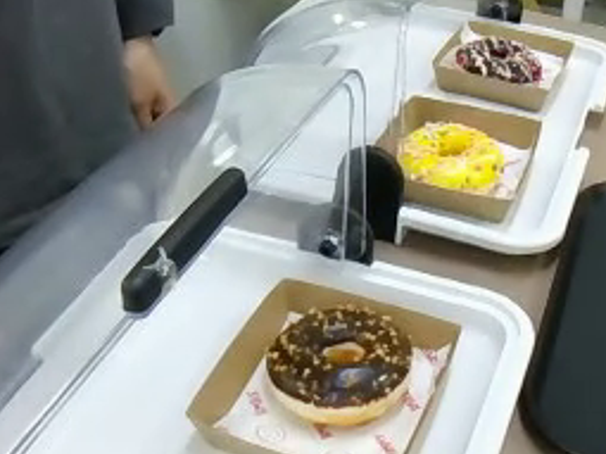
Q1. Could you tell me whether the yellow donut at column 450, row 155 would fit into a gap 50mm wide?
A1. no

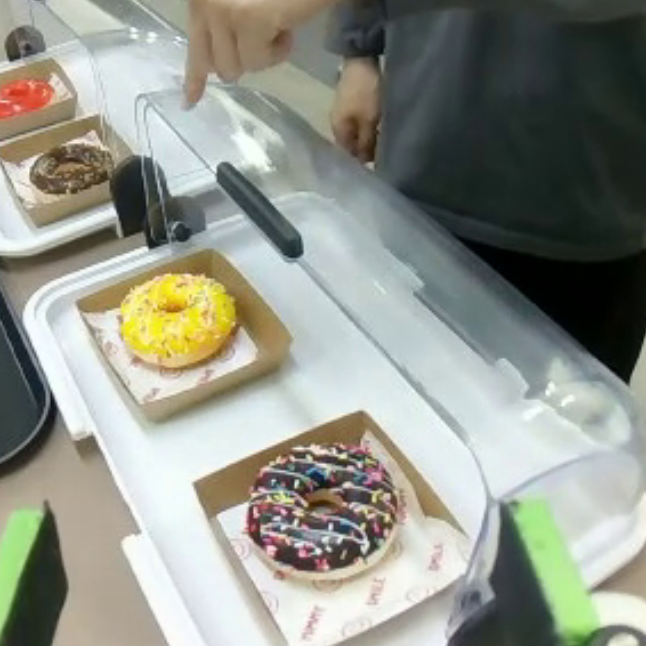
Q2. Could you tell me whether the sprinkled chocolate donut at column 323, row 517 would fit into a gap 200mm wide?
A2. yes

